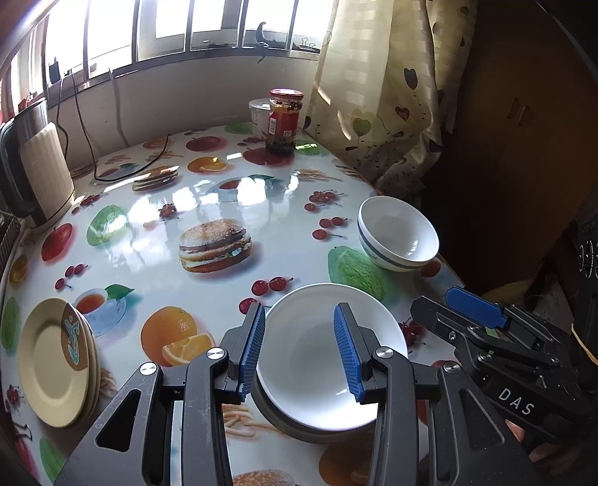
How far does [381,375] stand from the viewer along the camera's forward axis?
67 millimetres

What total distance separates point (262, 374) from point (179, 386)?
0.076m

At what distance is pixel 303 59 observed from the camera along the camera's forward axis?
0.503 meters

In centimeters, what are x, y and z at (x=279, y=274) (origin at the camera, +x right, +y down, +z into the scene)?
(-2.1, 2.8, 26.3)

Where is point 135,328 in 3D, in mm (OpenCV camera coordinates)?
(-171, 83, 188)

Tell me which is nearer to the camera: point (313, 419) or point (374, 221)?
point (313, 419)

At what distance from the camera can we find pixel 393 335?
0.508ft

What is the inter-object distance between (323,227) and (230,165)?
0.225 metres

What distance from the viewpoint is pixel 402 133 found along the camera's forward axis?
564mm

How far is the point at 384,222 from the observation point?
0.957ft

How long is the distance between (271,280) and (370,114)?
493 mm

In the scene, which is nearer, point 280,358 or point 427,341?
point 280,358

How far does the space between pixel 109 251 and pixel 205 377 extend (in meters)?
0.294

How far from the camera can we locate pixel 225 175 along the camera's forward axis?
0.381 meters

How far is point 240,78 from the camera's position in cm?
47.9

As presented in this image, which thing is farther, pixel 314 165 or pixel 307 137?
pixel 307 137

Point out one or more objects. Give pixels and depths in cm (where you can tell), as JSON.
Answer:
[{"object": "red-lidded jar", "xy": [284, 122], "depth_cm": 39.5}, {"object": "white tub", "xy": [261, 118], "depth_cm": 44.5}, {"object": "kettle", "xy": [34, 168]}, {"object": "white bowl", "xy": [329, 358]}, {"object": "worktop", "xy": [261, 209], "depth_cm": 33.1}]

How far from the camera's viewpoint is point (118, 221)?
0.276m
